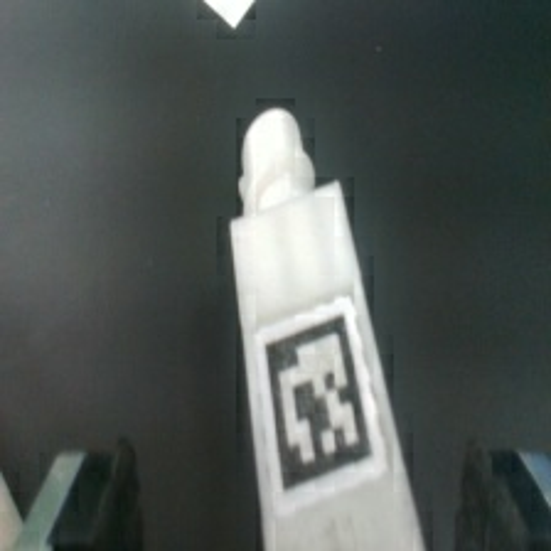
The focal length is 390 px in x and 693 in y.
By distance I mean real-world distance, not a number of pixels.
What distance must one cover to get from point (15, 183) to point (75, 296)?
44 mm

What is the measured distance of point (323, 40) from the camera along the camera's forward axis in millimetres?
164

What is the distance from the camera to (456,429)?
112 millimetres

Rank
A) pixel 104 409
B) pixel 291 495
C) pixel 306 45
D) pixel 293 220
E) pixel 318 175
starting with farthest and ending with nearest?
pixel 306 45
pixel 318 175
pixel 104 409
pixel 293 220
pixel 291 495

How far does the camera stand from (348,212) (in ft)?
0.45

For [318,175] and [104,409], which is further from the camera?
[318,175]

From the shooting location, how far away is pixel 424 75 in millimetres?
154

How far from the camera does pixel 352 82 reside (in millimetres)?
156

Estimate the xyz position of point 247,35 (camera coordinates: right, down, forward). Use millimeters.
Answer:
(-14, -57, 168)

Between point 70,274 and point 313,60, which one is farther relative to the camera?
point 313,60

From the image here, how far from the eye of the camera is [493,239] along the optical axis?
130mm

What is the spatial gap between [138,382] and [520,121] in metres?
0.14

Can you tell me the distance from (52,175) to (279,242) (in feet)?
0.34

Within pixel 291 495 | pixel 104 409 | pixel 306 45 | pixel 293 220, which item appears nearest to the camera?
pixel 291 495

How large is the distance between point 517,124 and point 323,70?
7.3cm

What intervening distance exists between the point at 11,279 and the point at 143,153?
0.171 feet

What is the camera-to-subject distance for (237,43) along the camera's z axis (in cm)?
16.7

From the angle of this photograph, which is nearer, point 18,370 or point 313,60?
point 18,370

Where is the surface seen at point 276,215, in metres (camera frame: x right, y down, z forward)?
(-0.001, -0.008, 0.101)

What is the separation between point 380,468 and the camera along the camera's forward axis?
0.260 ft

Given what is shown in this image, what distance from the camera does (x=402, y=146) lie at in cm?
14.4

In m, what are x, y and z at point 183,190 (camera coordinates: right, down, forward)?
(-0.036, -0.017, 0.145)

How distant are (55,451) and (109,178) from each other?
0.196ft
